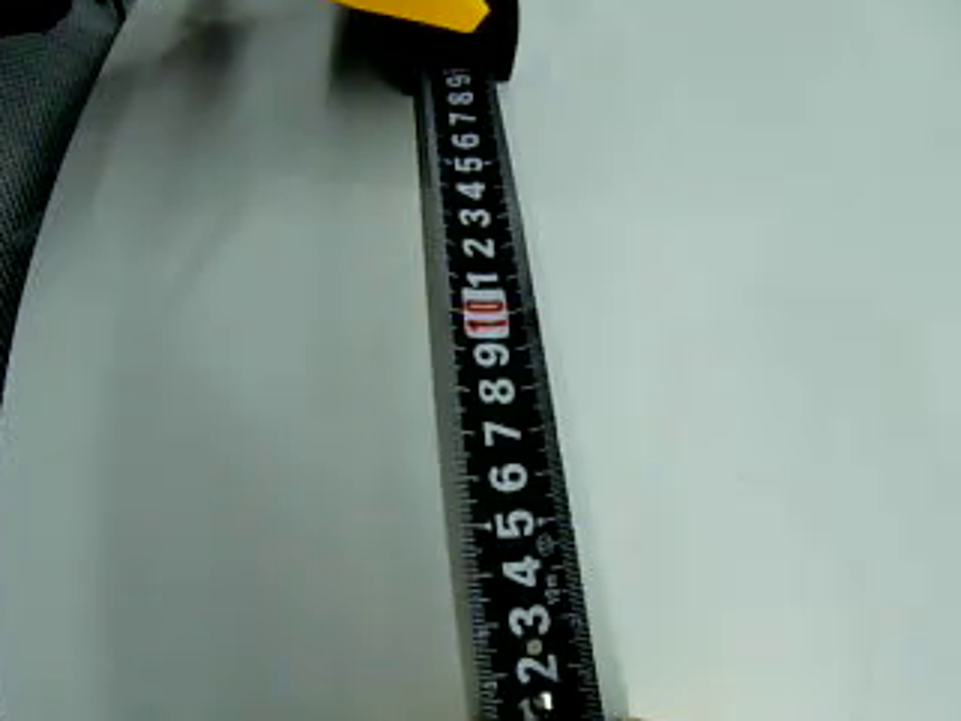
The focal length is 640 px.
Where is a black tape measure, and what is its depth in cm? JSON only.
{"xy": [516, 548], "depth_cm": 12.2}
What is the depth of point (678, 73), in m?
0.184
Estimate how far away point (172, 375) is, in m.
0.151
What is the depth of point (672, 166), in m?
0.170
